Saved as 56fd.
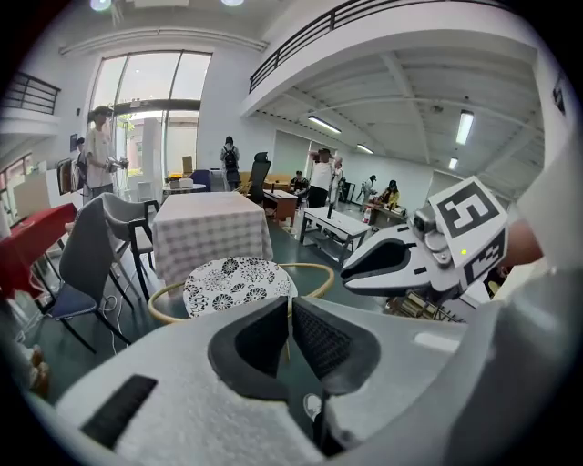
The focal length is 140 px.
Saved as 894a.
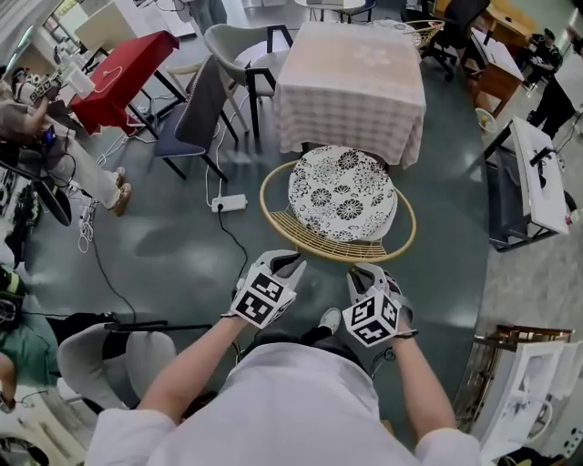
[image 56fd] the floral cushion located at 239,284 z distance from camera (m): 0.55
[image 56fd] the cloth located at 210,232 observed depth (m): 0.70
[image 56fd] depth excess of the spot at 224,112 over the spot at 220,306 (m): 2.59
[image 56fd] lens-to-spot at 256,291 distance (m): 0.52
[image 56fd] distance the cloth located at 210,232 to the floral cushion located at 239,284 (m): 0.35
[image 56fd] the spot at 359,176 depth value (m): 5.52
